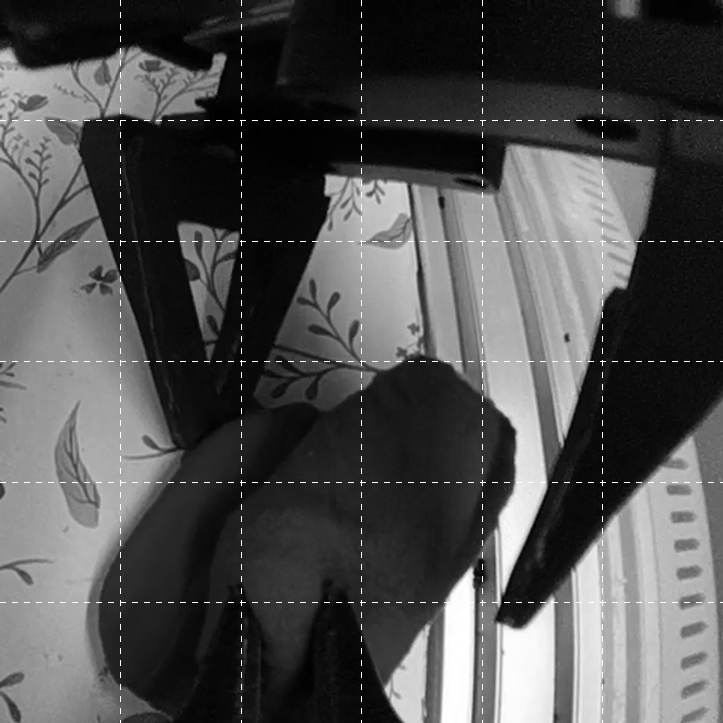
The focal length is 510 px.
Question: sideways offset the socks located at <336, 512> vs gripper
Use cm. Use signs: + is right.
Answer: +0.9

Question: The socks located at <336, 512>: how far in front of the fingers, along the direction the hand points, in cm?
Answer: 0.7

